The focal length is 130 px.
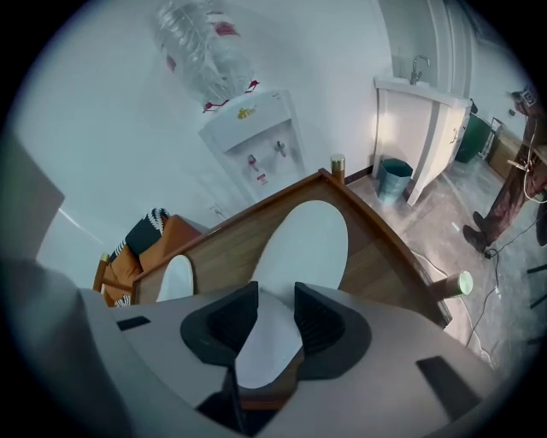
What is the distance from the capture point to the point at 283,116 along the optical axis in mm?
337

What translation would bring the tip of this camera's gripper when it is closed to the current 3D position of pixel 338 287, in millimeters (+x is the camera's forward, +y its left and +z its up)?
(30, -83, -26)

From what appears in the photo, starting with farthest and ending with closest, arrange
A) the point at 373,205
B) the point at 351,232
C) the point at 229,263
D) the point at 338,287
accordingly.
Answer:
the point at 373,205 > the point at 229,263 > the point at 351,232 > the point at 338,287

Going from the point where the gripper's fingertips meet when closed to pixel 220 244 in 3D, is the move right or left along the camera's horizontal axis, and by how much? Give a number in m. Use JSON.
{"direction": "left", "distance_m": 0.099}

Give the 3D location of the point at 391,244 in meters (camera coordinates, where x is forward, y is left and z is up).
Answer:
(0.126, -0.144, -0.029)

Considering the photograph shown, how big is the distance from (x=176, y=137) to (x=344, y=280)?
813 millimetres

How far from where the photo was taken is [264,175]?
19.29 inches

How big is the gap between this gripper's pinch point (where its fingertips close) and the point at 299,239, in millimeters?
66

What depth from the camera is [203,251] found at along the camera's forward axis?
244mm

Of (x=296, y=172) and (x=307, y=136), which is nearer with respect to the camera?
(x=296, y=172)

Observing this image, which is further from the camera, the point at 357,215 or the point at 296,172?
the point at 296,172

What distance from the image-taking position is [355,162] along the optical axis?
903mm

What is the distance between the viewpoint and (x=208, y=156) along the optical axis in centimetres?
59.7

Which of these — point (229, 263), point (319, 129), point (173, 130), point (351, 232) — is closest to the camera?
point (351, 232)

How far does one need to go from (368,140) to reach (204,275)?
125.3 centimetres

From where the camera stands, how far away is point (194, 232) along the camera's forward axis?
876 mm

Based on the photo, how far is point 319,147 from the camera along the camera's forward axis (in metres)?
0.741

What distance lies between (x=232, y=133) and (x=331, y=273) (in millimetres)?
415

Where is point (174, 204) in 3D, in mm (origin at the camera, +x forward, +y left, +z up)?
(721, 663, 107)

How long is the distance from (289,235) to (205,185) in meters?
0.739

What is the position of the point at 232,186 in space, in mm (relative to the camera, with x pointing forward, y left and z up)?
(765, 265, 218)

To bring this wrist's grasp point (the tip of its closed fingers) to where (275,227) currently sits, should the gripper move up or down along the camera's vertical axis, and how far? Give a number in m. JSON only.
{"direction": "up", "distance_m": 0.043}

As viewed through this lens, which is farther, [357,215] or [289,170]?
[289,170]

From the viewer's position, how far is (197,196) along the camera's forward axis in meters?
0.735

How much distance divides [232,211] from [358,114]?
1.107 metres

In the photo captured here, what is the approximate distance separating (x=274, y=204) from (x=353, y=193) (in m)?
0.136

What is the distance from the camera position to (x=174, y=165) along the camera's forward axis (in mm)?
561
